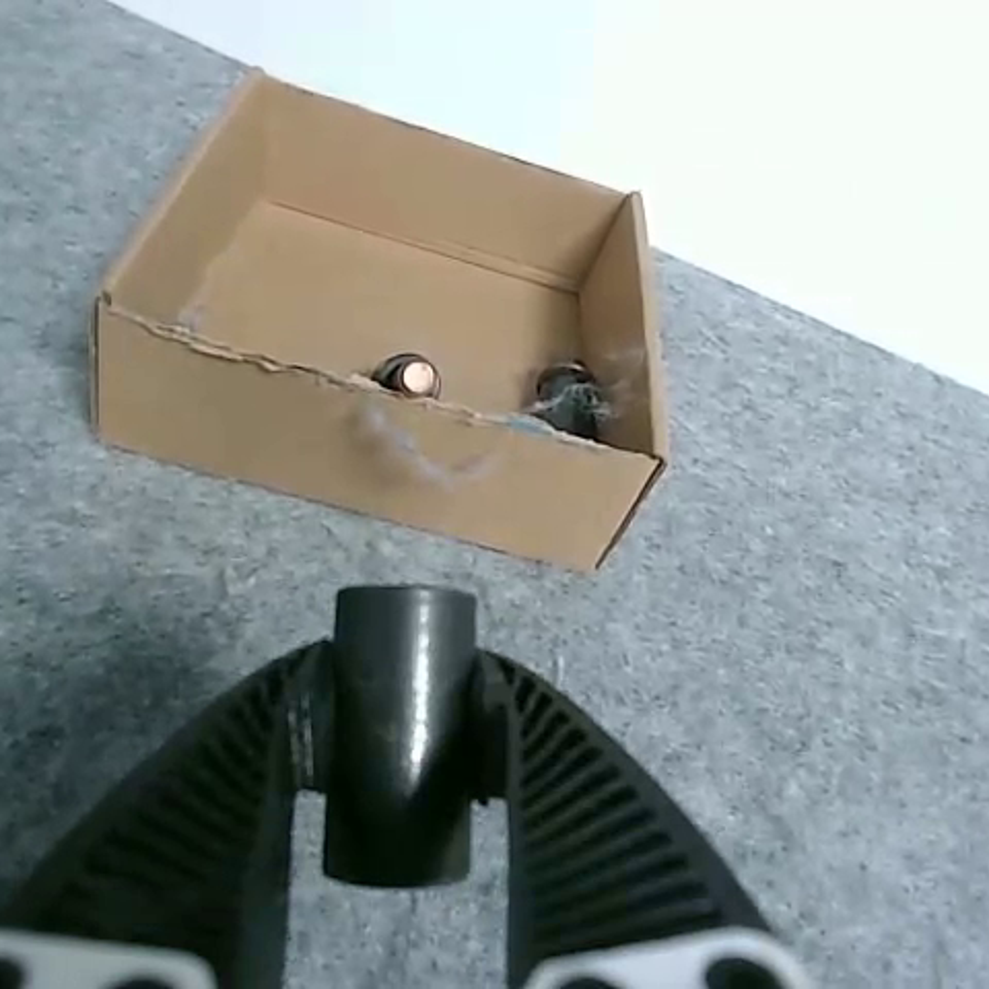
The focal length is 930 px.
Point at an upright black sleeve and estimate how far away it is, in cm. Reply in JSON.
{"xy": [398, 744], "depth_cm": 11.8}
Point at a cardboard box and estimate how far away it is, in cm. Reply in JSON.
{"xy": [246, 423], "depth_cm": 24.5}
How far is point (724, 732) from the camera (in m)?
0.25
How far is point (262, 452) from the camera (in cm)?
25.3
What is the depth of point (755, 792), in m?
0.24
